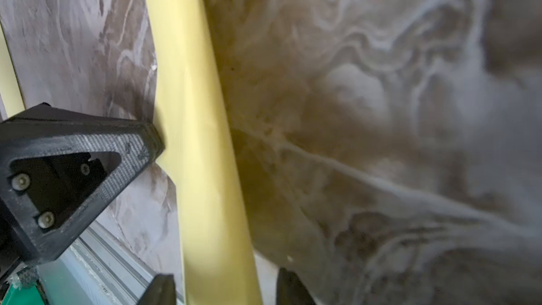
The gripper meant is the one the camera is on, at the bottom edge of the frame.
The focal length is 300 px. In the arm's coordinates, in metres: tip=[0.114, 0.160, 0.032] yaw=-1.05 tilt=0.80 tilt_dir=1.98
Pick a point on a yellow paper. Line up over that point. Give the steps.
Yellow paper: pixel (219, 242)
Where the gripper would land: (228, 288)
Gap right in the image ≈ -0.004 m
Gap up in the image ≈ 0.014 m
Image right, in the arm's axes = (cos(yaw), sin(yaw)) = (cos(-1.05), sin(-1.05)) = (0.498, -0.867)
Image up, in the arm's axes = (-sin(yaw), cos(yaw)) = (0.867, 0.498)
Move = gap right × image right + gap up × image up = -0.004 × (0.498, -0.867) + 0.014 × (0.867, 0.498) = (0.010, 0.010) m
New position = tip + move = (0.114, 0.160) + (0.010, 0.010) = (0.124, 0.170) m
Length of the move = √(0.010² + 0.010²) = 0.014 m
Lined up before the move (within 0.02 m)? 0.014 < 0.02, so yes
